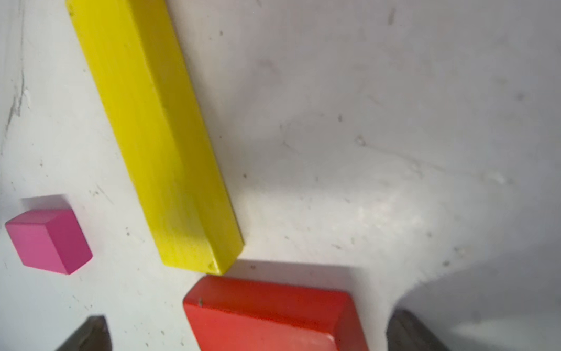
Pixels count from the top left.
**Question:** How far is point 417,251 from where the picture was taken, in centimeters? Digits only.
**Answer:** 9.3

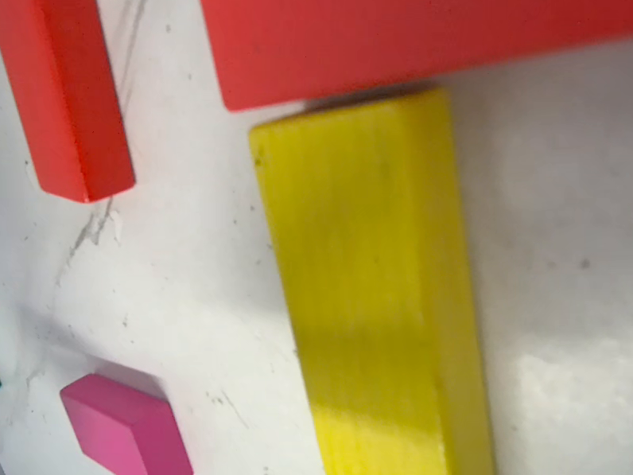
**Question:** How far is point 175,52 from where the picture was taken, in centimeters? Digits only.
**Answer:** 11.5

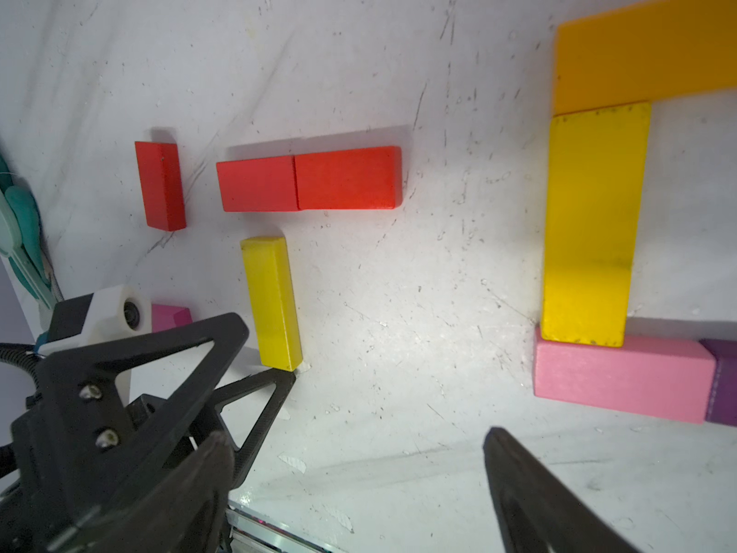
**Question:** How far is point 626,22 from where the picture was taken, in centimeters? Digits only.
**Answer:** 10.8

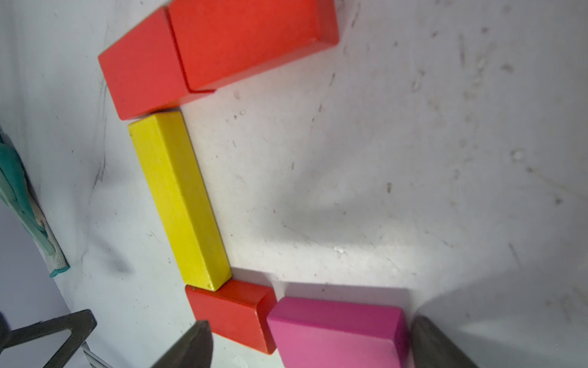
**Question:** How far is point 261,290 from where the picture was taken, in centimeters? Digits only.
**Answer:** 13.3

